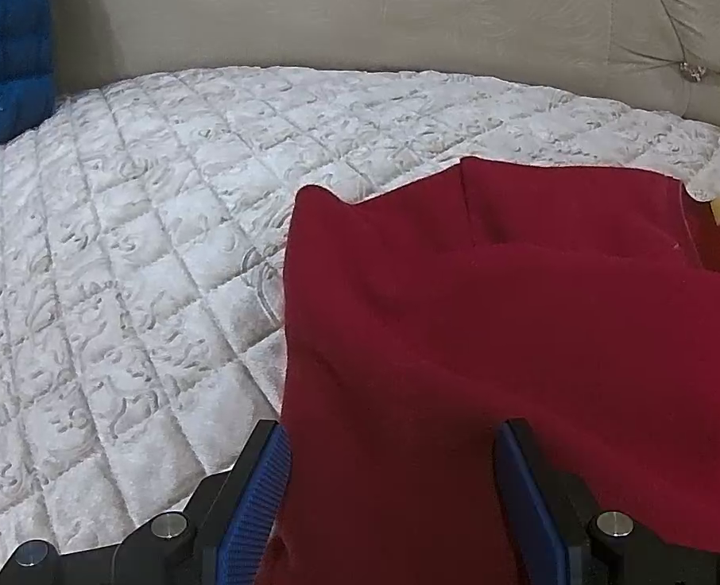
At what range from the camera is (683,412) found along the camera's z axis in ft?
0.382

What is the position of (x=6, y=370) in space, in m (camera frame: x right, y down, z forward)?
(-0.158, 0.033, 0.173)

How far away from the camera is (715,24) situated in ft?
0.769

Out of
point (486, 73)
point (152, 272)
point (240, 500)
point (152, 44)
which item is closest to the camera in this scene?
point (240, 500)

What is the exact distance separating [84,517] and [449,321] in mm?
141

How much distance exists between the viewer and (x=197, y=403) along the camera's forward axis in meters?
0.164

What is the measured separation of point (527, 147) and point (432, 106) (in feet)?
0.225

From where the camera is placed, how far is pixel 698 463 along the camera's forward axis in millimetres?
108

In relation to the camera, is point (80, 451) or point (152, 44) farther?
point (152, 44)

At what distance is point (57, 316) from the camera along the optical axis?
191 millimetres

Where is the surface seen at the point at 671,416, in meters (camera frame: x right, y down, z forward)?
(0.089, 0.035, 0.117)

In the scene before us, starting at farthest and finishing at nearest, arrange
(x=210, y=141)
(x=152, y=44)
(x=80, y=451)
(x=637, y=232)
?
1. (x=152, y=44)
2. (x=210, y=141)
3. (x=637, y=232)
4. (x=80, y=451)

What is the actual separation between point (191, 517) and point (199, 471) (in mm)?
75

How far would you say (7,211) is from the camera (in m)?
0.245

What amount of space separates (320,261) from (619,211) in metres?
0.128

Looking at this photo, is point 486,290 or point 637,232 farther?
point 637,232

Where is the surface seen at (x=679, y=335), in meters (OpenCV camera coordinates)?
(0.101, 0.013, 0.131)

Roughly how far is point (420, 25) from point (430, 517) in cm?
31.7

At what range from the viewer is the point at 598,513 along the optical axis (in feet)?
0.239

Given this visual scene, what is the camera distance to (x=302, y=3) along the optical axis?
0.319m

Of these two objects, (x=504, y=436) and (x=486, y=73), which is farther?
(x=486, y=73)

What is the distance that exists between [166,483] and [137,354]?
0.182 feet

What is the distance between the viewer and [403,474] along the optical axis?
0.387 feet
